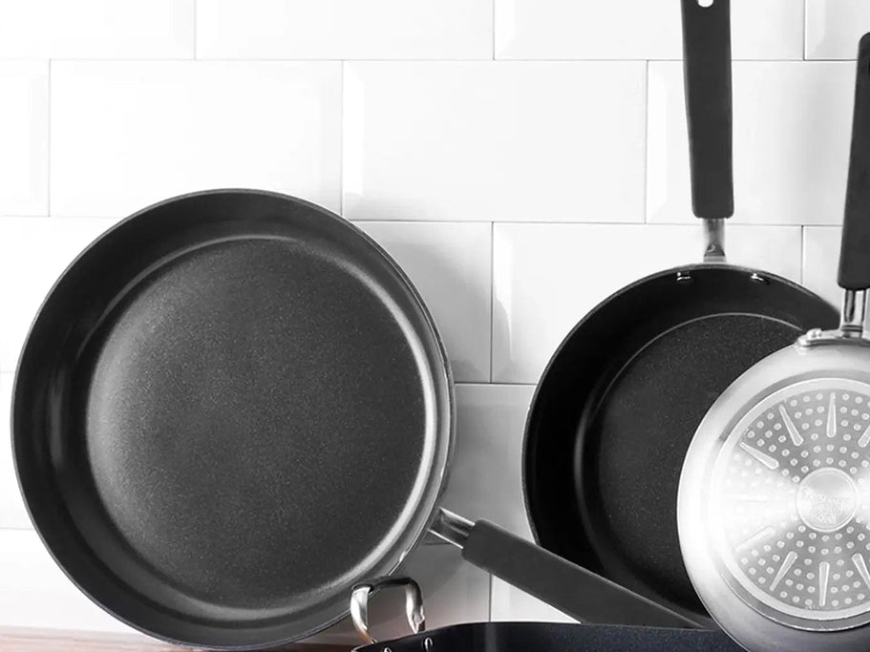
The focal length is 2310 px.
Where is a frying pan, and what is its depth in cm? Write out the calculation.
Pixel: (249, 427)
Edges: (38, 313), (688, 622)
Apparent span = sqrt((688 - 38)**2 + (622 - 313)**2) = 720 px
Real span ~ 46.4 cm
Depth = focal length * real span / apparent span = 2310 * 46.4 / 720 = 148.9 cm
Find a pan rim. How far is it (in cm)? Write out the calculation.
Pixel: (389, 557)
Edges: (154, 636), (351, 223)
Apparent span = sqrt((351 - 154)**2 + (636 - 223)**2) = 458 px
Real span ~ 28.9 cm
Depth = focal length * real span / apparent span = 2310 * 28.9 / 458 = 145.8 cm
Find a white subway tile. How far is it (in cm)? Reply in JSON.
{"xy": [809, 144], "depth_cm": 145.7}
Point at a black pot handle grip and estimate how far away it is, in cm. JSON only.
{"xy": [869, 157], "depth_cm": 135.7}
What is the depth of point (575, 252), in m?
1.48
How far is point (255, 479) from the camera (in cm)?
148.8
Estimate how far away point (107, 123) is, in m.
1.54
